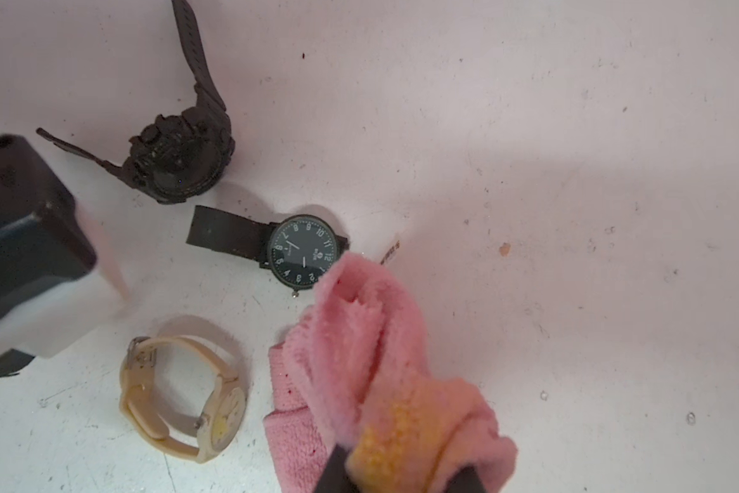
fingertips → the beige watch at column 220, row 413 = 6 inches
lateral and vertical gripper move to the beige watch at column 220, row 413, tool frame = 4 inches left, 4 inches down
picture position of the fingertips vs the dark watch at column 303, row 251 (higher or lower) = lower
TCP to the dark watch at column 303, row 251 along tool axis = 6 inches
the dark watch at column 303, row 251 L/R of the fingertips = left
